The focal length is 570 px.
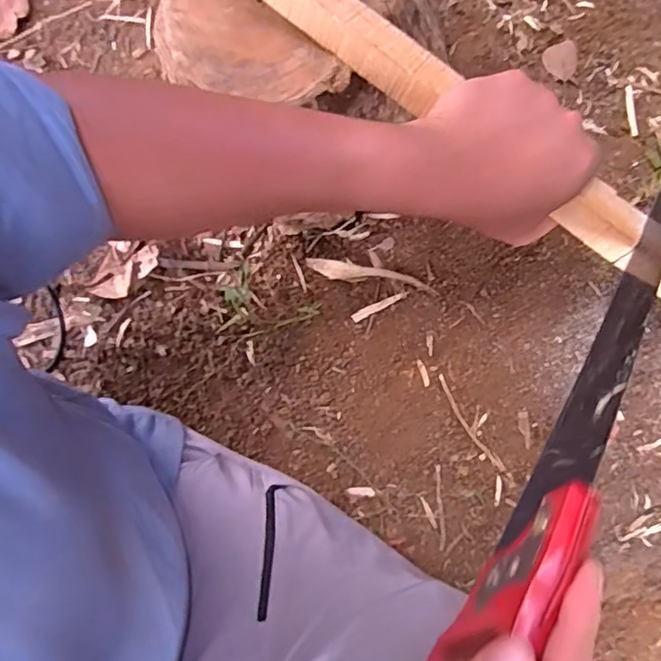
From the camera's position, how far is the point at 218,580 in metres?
0.434

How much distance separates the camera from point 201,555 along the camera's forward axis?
0.449m

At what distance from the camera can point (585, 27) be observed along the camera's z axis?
540 mm

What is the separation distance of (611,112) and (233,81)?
1.128 feet

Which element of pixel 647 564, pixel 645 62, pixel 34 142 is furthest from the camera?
pixel 645 62

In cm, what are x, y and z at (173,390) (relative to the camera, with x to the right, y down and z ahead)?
(-15.7, 6.1, 63.0)

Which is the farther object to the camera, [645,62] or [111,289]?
[111,289]

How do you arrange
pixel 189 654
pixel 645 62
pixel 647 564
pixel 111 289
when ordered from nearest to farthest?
pixel 189 654 → pixel 647 564 → pixel 645 62 → pixel 111 289

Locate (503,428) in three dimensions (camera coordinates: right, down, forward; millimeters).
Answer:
(151, 84, 476)

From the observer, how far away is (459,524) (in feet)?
1.602

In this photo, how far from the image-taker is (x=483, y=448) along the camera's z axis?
482 mm

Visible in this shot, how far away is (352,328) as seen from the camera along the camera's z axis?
526mm

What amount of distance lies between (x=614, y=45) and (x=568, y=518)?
498mm

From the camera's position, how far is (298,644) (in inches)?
15.39

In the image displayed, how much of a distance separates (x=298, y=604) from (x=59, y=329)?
403 millimetres

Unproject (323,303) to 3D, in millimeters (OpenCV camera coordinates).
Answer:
(-3, -26, 538)

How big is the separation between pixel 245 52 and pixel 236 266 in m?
0.216

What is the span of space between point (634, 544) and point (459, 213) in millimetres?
320

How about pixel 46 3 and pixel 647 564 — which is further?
pixel 46 3

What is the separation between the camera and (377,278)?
20.37 inches

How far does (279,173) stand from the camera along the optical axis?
13.71 inches

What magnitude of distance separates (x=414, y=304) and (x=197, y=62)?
0.831ft
